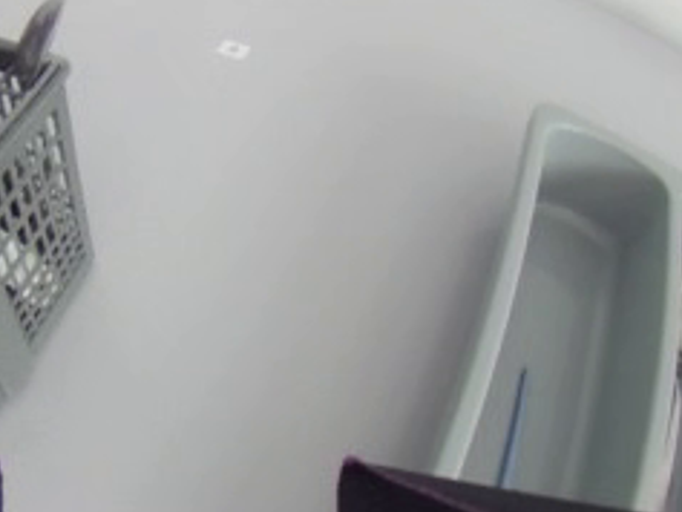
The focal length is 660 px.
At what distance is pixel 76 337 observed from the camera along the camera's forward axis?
0.270m

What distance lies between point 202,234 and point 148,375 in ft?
0.260

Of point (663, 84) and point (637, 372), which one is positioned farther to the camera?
point (663, 84)

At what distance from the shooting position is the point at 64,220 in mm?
246

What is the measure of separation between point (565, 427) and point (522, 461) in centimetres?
3.1

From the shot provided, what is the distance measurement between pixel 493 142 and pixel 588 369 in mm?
153

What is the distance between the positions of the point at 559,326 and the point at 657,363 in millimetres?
69

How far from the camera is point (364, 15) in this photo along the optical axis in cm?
45.3

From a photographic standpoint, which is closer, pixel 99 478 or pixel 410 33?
pixel 99 478

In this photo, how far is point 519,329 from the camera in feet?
1.039

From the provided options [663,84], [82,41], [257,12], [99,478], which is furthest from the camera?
[663,84]

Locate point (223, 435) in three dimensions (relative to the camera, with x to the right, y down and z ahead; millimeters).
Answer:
(-47, 74, 259)

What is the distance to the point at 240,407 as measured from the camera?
26.8cm

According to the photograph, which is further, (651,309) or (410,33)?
(410,33)

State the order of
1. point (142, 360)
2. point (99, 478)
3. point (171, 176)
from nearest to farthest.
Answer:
point (99, 478) < point (142, 360) < point (171, 176)

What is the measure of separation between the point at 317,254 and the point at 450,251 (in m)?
0.071

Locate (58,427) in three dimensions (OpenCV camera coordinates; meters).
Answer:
(-0.115, 0.071, 0.245)

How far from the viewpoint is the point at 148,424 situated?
25.5cm

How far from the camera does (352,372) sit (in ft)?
0.945

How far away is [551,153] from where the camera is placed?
333 millimetres

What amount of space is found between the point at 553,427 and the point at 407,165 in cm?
16.3

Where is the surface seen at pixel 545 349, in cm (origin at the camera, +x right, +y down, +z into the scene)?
(10.3, 4.4, 31.3)

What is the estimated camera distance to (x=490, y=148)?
1.290 ft
